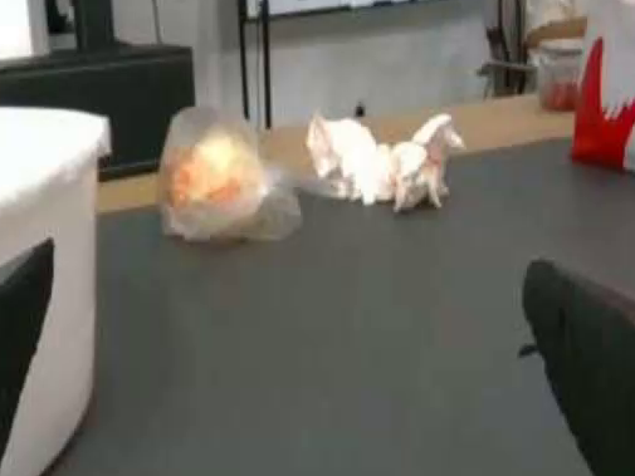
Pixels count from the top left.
Q1. Is the point at (590, 74) more than 100 cm from where the picture was taken?
[A] No
[B] Yes
A1. [A] No

Q2. What depth does the camera see the point at (552, 425) at?
[A] 52.6 cm
[B] 218.6 cm
[C] 107.2 cm
[D] 25.8 cm
A2. [D] 25.8 cm

Q3. Work out how far the point at (590, 74) is from the point at (494, 35).
[A] 88.1 cm
[B] 190.6 cm
A3. [B] 190.6 cm

Q4. Judging from the image, how far is the point at (152, 158) from the point at (552, 425)?
[A] 47.0 cm
[B] 80.1 cm
[C] 136.5 cm
[D] 27.6 cm
A4. [A] 47.0 cm

Q5. Please compare the point at (211, 23) and the point at (494, 35) and say which is nearer to the camera.
[A] the point at (494, 35)
[B] the point at (211, 23)
A5. [A] the point at (494, 35)

Q6. Tell me the distance from the viewpoint to the point at (477, 145).
[A] 164.2 cm
[B] 105.6 cm
[C] 67.9 cm
A6. [C] 67.9 cm

Q7. How far are the point at (211, 23) and the point at (574, 160) from each other?
[A] 397.3 cm
[B] 257.8 cm
A7. [B] 257.8 cm

